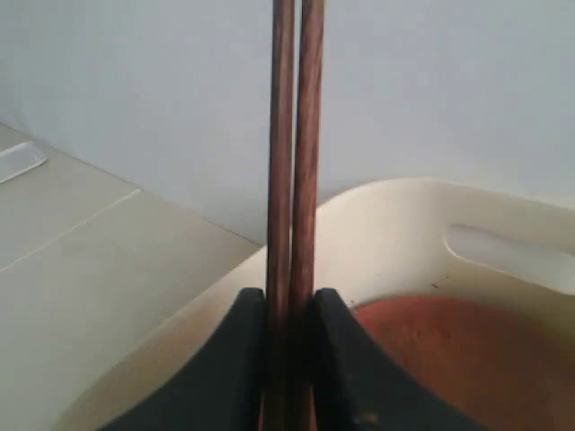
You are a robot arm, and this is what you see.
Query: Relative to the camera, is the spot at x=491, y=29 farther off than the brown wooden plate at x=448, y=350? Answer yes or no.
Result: no
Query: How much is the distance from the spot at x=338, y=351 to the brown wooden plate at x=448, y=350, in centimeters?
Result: Just about 19.4 cm.
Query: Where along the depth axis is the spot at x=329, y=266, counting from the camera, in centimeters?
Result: The camera is 27.2 cm from the spot at x=329, y=266.
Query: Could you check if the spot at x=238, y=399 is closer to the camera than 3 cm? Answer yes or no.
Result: no
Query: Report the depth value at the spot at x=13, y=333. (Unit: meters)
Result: The camera is 0.472 m from the spot at x=13, y=333.
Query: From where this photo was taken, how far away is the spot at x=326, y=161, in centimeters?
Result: Roughly 32.8 cm.
